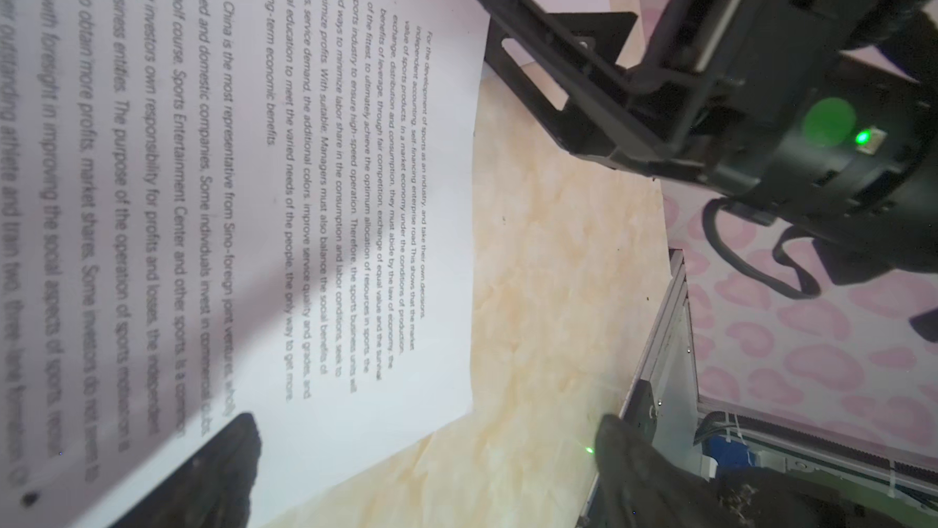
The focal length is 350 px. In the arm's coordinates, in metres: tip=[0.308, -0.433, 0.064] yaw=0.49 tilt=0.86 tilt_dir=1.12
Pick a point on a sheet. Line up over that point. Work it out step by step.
Sheet: pixel (208, 90)
Spot straight below the gripper: (323, 377)
Offset right in the picture ≈ -0.038 m
Offset up in the picture ≈ 0.090 m
Picture right, in the arm's axes = (cos(yaw), sin(yaw)) = (cos(0.49), sin(0.49)) = (0.882, 0.471)
Picture up, in the arm's axes = (-sin(yaw), cos(yaw)) = (-0.471, 0.882)
Move = offset right × picture right + offset up × picture up = -0.038 × (0.882, 0.471) + 0.090 × (-0.471, 0.882) = (-0.076, 0.061) m
Goal = tip + move = (0.308, -0.433) + (-0.076, 0.061) = (0.232, -0.372) m
Length of the move = √((-0.076)² + 0.061²) = 0.097 m
Lined up already (within 0.02 m)? 0.097 ≥ 0.02, so no
